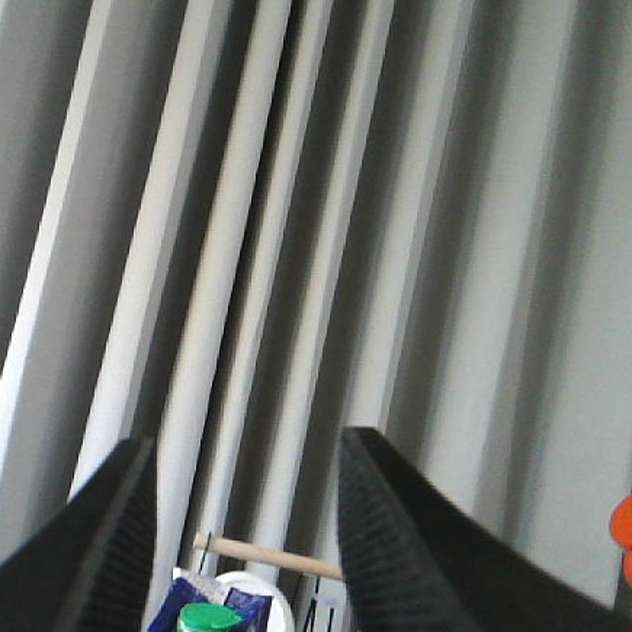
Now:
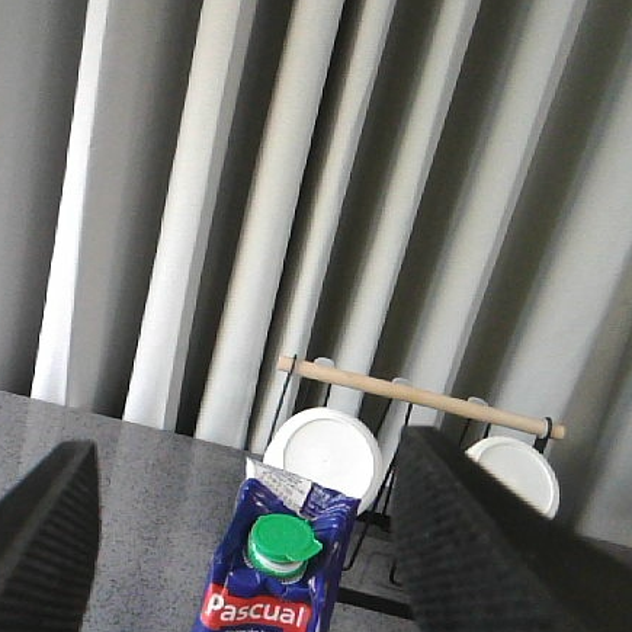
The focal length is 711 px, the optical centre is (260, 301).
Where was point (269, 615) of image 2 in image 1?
out of view
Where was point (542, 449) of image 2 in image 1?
hidden
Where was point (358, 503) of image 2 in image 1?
[272, 600]
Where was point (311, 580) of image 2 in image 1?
out of view
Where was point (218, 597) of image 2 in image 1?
out of view
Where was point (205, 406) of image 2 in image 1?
hidden
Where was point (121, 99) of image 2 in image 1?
[61, 320]
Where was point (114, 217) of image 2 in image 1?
[44, 424]
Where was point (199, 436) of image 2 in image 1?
out of view
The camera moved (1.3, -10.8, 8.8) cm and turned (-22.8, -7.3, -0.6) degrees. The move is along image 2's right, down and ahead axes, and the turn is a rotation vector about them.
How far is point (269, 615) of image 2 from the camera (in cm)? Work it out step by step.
In image 1: out of view, so can't triangulate
Depth: about 34.1 cm
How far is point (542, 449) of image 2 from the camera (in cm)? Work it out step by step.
In image 1: hidden, so can't triangulate
Depth: about 61.7 cm
